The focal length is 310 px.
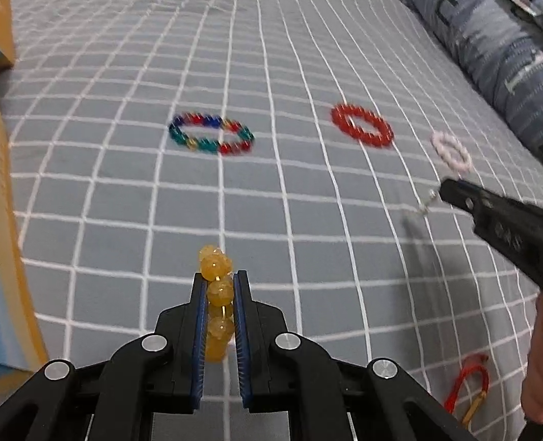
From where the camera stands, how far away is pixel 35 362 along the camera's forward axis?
0.12 metres

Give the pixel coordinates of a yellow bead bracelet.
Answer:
(217,283)

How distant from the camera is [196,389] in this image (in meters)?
0.06

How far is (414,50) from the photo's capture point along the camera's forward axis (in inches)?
24.96

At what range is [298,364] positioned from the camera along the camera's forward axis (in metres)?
0.07

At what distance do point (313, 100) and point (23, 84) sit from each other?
1.138 feet

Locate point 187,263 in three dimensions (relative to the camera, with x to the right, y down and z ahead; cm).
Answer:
(-5.4, 2.9, 19.9)

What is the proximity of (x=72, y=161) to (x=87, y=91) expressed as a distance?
10.7 centimetres

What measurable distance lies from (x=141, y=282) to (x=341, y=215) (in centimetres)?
16.3

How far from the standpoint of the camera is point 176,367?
2.63 inches

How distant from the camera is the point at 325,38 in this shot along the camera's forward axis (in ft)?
1.69

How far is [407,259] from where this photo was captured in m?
0.25

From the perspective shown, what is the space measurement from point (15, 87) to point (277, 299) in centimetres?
36.0

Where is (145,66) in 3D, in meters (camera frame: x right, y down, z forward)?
(-0.145, -0.185, 0.319)

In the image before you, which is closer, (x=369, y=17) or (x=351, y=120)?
(x=351, y=120)

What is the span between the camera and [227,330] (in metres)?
0.11

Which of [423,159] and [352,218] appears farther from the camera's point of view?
[423,159]
